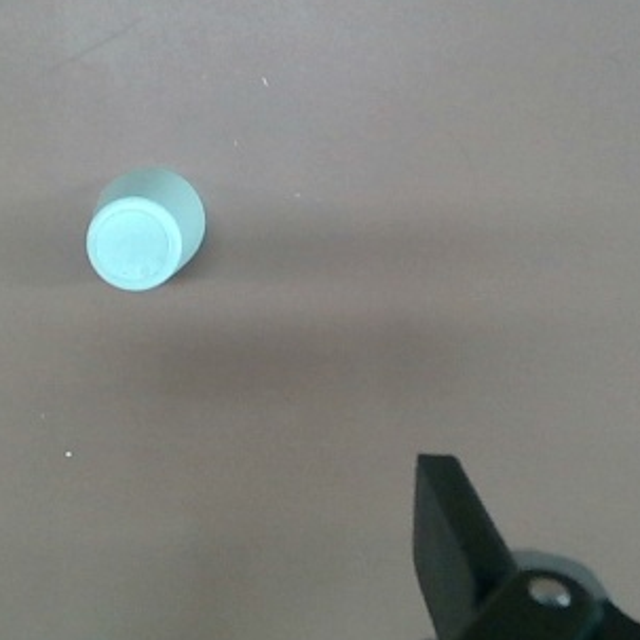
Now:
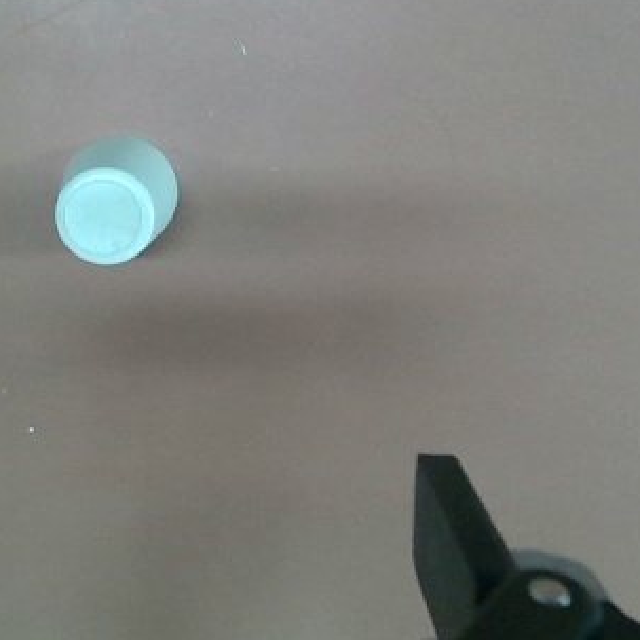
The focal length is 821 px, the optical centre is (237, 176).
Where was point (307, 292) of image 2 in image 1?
[333, 315]
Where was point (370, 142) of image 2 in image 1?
[391, 167]
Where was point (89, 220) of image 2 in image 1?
[119, 249]
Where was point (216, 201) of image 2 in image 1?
[242, 228]
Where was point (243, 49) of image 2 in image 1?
[265, 81]
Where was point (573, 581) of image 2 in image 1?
on the gripper
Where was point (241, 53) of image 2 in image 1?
[263, 85]
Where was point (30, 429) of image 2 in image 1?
[68, 454]
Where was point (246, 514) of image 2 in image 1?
[280, 536]
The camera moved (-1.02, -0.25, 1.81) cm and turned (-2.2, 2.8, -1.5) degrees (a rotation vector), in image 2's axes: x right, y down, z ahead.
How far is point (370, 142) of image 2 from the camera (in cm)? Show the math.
Match in image 1: (391, 167)
Lens distortion: small
With the camera's turn undone = (391, 167) rotated by (2.2, -2.8, 1.5) degrees = (351, 139)
Disparity in x = 351 - 370 = -19 px
Pixels from centre = 351 - 237 = 114 px
Depth = (focal length * move right - pixels from centre * move ahead) / disparity = (821 * (-1.02) - 114 * 1.81) / (-19) = (-837.42 - 206.34) / (-19) = -1043.76 / (-19) = 54.9 cm
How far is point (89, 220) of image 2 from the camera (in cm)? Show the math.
Match in image 1: (119, 249)
Lens distortion: small
With the camera's turn undone = (119, 249) rotated by (2.2, -2.8, 1.5) degrees = (77, 214)
Disparity in x = 77 - 89 = -12 px
Pixels from centre = 77 - 237 = -160 px
Depth = (focal length * move right - pixels from centre * move ahead) / disparity = (821 * (-1.02) - (-160) * 1.81) / (-12) = (-837.42 - (-289.6)) / (-12) = -547.82 / (-12) = 45.7 cm
